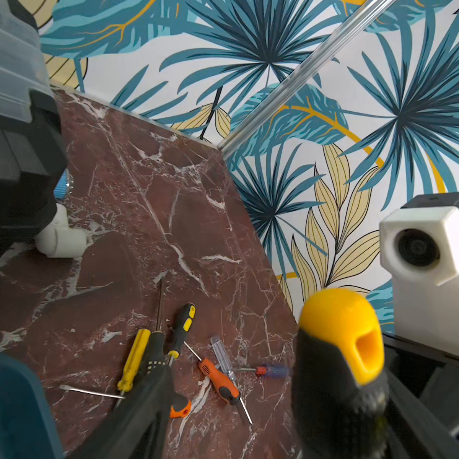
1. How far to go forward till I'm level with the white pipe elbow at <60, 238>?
roughly 19.8 cm
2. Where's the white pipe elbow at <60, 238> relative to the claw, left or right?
left
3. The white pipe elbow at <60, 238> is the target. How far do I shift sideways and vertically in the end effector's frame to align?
left 23.8 cm, down 5.5 cm
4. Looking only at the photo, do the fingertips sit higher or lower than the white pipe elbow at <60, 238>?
lower
